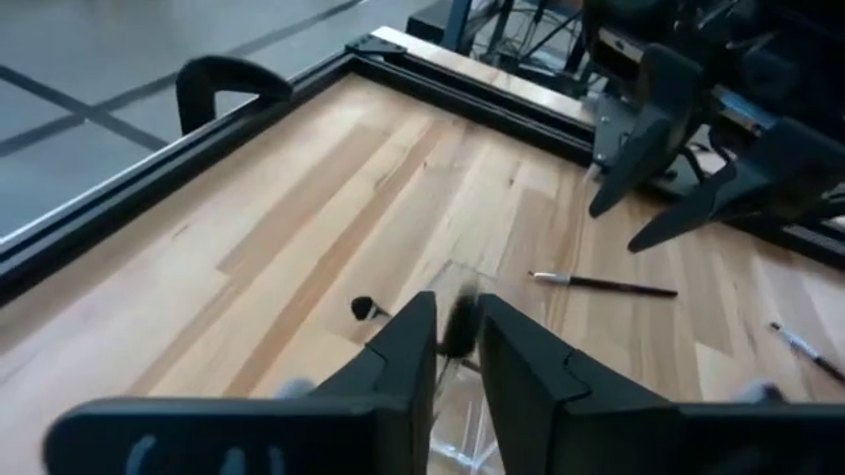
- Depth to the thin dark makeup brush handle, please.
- 0.35 m
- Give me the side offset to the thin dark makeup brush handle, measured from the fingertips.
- 0.11 m to the right
